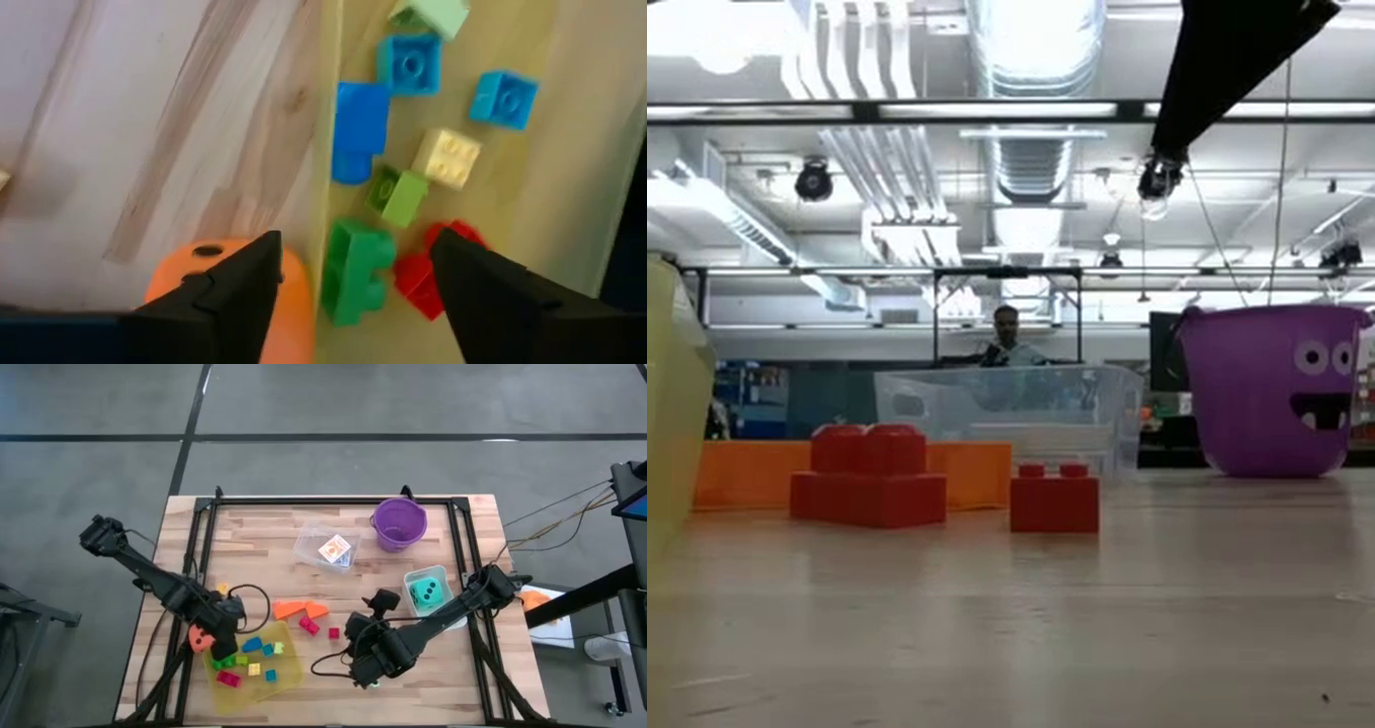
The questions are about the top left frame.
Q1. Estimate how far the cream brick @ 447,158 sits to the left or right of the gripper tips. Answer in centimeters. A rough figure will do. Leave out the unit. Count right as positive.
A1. +7

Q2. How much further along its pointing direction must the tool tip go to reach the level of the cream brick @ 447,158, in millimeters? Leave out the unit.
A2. 109

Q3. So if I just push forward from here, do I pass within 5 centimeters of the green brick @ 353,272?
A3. no

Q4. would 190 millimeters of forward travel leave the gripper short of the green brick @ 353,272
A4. no

